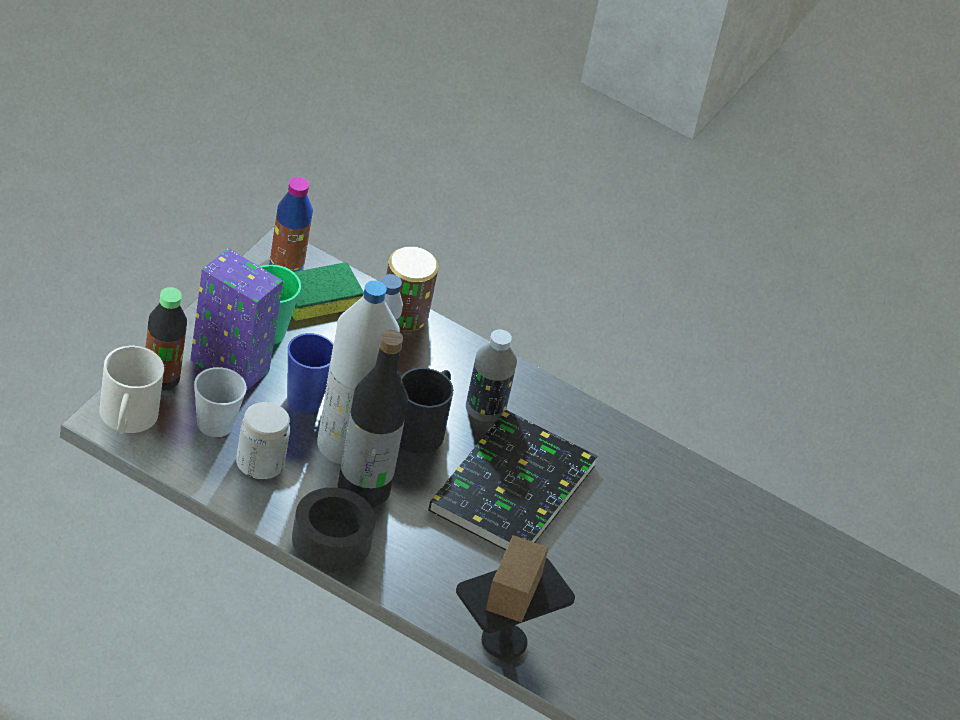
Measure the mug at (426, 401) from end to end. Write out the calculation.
Physical size ≈ 12.1 cm
Edges: (426, 452), (427, 368)
Size in the image = √((427 - 426)² + (452 - 368)²) = 84 px
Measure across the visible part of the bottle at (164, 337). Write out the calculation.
Physical size ≈ 5.4 cm
Edges: (146, 336), (184, 340)
Size in the image = √((184 - 146)² + (340 - 336)²) = 38 px
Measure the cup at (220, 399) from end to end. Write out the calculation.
Physical size ≈ 9.8 cm
Edges: (220, 367), (220, 436)
Size in the image = 436 - 367 = 69 px
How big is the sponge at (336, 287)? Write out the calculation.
Physical size ≈ 9.3 cm
Edges: (299, 295), (358, 283)
Size in the image = √((358 - 299)² + (295 - 283)²) = 60 px
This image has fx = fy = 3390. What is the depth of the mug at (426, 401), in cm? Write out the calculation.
Distance = focal length × physical size / size in the image = 3390 × 12.1 / 84 = 488.3 cm
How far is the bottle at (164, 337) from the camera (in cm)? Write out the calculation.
Distance = focal length × physical size / size in the image = 3390 × 5.4 / 38 = 481.7 cm
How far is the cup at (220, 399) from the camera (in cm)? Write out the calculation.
Distance = focal length × physical size / size in the image = 3390 × 9.8 / 69 = 481.5 cm
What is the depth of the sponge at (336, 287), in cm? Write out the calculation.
Distance = focal length × physical size / size in the image = 3390 × 9.3 / 60 = 525.5 cm
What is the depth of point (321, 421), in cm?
482.2
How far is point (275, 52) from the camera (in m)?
6.874
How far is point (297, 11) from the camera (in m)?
6.977
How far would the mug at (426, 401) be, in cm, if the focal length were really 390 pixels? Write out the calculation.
Distance = focal length × physical size / size in the image = 390 × 12.1 / 84 = 56.2 cm
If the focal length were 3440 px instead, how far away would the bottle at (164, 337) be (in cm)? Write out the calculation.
Distance = focal length × physical size / size in the image = 3440 × 5.4 / 38 = 488.8 cm
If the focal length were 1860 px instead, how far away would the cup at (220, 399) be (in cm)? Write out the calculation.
Distance = focal length × physical size / size in the image = 1860 × 9.8 / 69 = 264.2 cm
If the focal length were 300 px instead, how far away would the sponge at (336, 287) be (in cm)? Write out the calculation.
Distance = focal length × physical size / size in the image = 300 × 9.3 / 60 = 46.5 cm
